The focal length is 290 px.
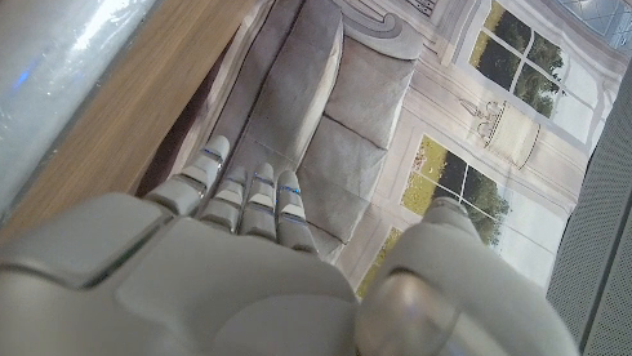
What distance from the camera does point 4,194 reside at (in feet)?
0.45

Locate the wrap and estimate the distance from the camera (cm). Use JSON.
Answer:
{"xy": [18, 97], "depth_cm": 12.5}

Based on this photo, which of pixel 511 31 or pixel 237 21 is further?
pixel 511 31

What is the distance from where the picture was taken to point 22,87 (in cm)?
12.5

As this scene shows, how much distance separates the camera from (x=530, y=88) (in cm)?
67.4

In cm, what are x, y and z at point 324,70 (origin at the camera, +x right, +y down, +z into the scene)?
(1.6, -18.8, 53.6)

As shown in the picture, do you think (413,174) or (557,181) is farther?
(557,181)

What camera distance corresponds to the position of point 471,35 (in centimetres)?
63.2

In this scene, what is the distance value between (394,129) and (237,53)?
12.80 inches

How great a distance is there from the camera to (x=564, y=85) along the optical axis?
69.7 centimetres

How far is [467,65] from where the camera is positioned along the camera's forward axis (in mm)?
631

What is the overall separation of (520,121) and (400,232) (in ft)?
1.30

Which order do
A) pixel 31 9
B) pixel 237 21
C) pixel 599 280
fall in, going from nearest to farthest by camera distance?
pixel 31 9, pixel 237 21, pixel 599 280

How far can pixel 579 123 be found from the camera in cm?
70.4

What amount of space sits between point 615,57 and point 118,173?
1116 millimetres

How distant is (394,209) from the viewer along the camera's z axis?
0.56 m

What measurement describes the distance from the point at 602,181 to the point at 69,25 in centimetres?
156.8

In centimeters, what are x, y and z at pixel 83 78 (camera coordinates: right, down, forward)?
(-11.8, -4.7, 14.2)
